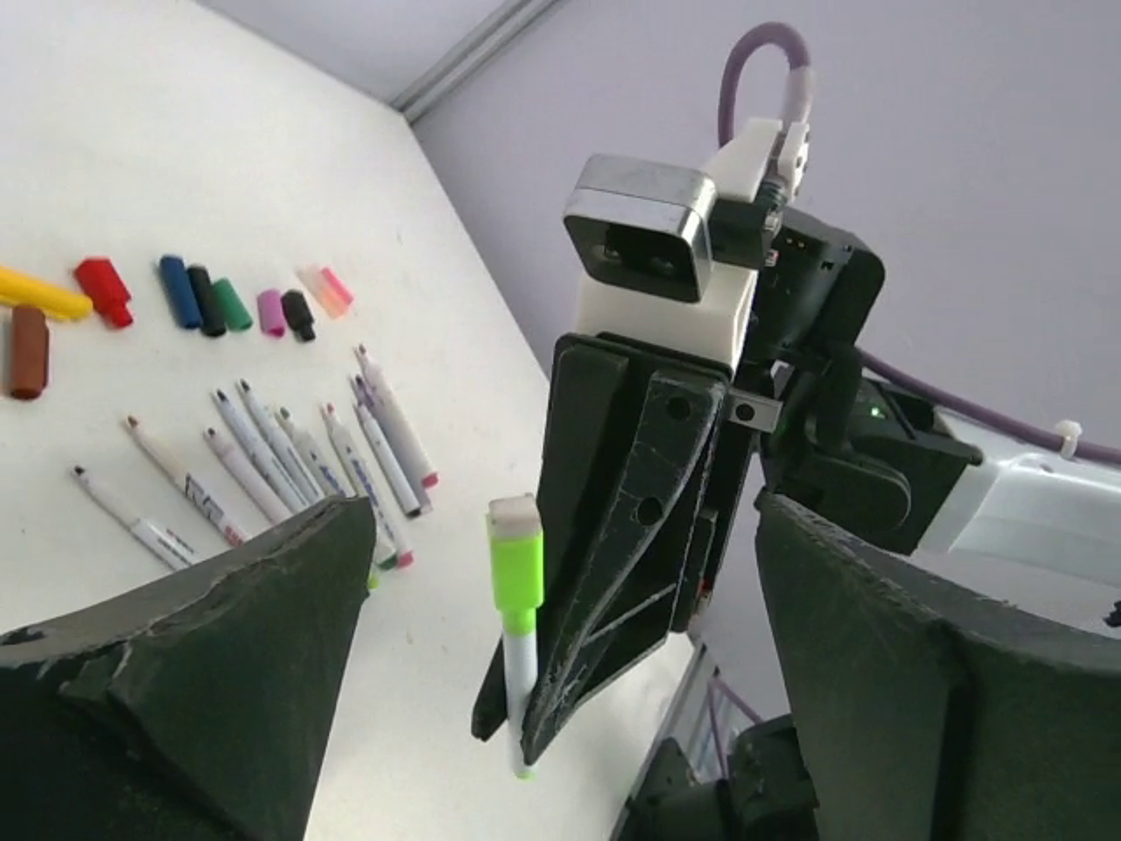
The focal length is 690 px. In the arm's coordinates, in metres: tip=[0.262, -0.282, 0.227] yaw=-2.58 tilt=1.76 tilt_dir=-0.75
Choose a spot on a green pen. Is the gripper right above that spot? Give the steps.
Green pen: pixel (515, 533)
Where the gripper would land: (45, 810)
Gap right in the image ~ 0.003 m
Gap up in the image ~ 0.006 m
Image right, in the arm's axes = (cos(yaw), sin(yaw)) = (cos(-2.58), sin(-2.58)) = (-0.846, -0.533)
Image up, in the arm's axes = (-sin(yaw), cos(yaw)) = (0.533, -0.846)
Move = gap right * image right + gap up * image up = 0.003 * (-0.846, -0.533) + 0.006 * (0.533, -0.846) = (0.001, -0.007) m
New position = tip + move = (0.262, -0.282) + (0.001, -0.007) = (0.263, -0.289) m
Length of the move = sqrt(0.001**2 + (-0.007)**2) = 0.007 m
Lined up (within 0.02 m)? 0.007 < 0.02, so yes
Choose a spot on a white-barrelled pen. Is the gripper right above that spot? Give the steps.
White-barrelled pen: pixel (228, 451)
Where the gripper would land: (45, 810)
Gap right in the image ~ -0.024 m, ignoring height (the point only appears right of the landing spot because of the viewpoint)
Gap up in the image ~ 0.165 m
Image right, in the arm's axes = (cos(yaw), sin(yaw)) = (cos(-2.58), sin(-2.58)) = (-0.846, -0.533)
Image up, in the arm's axes = (-sin(yaw), cos(yaw)) = (0.533, -0.846)
Move = gap right * image right + gap up * image up = -0.024 * (-0.846, -0.533) + 0.165 * (0.533, -0.846) = (0.108, -0.127) m
New position = tip + move = (0.262, -0.282) + (0.108, -0.127) = (0.370, -0.409) m
Length of the move = sqrt(0.108**2 + (-0.127)**2) = 0.167 m
Lined up (within 0.02 m)? 0.167 >= 0.02, so no
